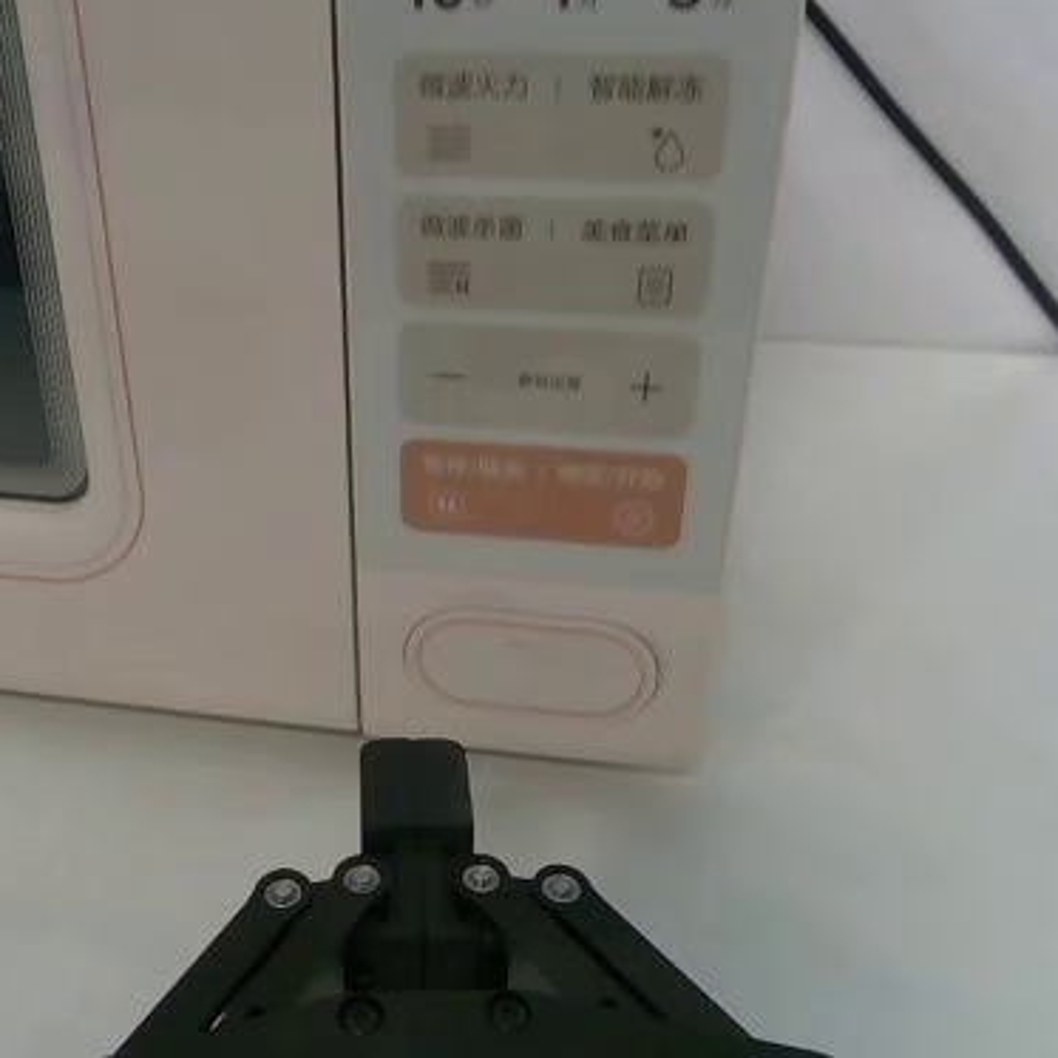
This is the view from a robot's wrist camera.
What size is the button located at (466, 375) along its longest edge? Approx. 5.9 cm
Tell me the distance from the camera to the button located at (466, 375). Approx. 22.8 cm
